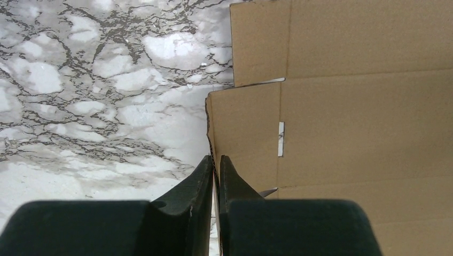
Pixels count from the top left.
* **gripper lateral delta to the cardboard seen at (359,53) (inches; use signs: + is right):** +3.6
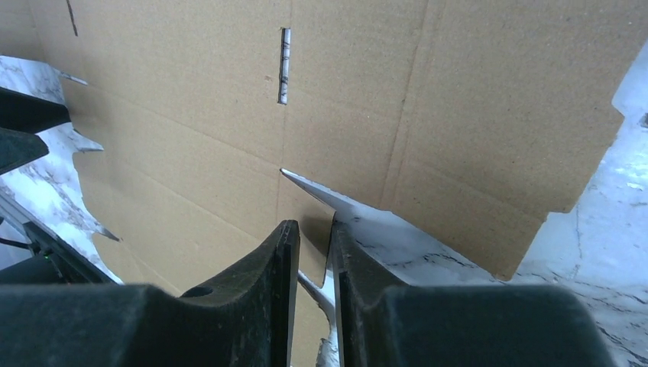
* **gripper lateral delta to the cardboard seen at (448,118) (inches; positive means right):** +1.8
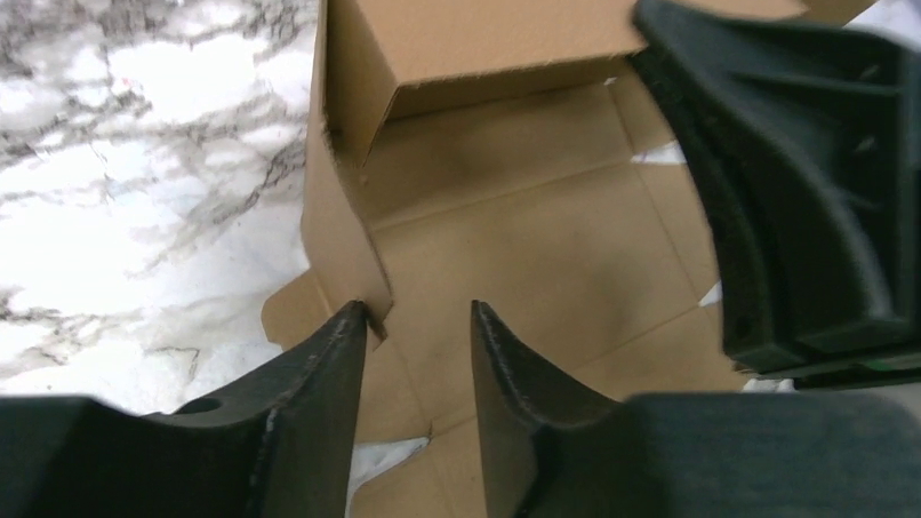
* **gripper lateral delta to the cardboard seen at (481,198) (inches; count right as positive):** +1.1
